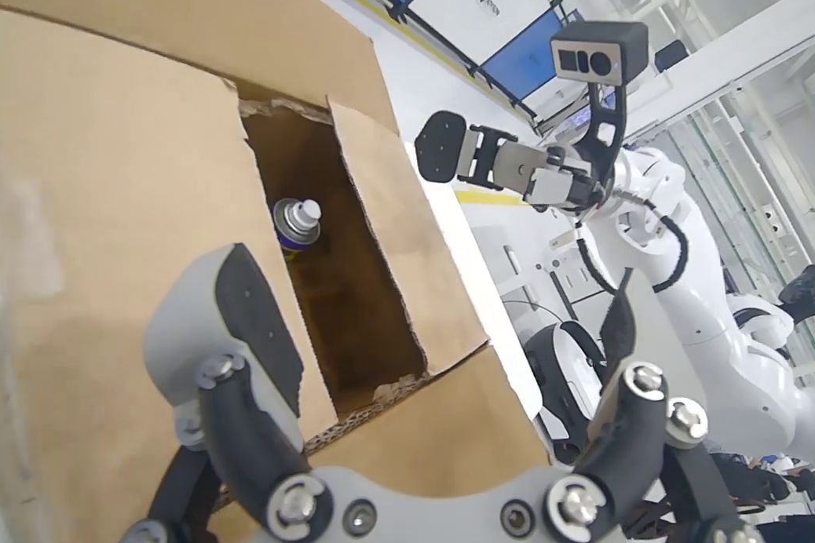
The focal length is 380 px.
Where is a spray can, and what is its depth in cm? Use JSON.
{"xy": [296, 223], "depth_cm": 29.8}
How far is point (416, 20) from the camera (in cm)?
294.6
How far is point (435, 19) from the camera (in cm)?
300.4
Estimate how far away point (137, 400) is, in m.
0.14
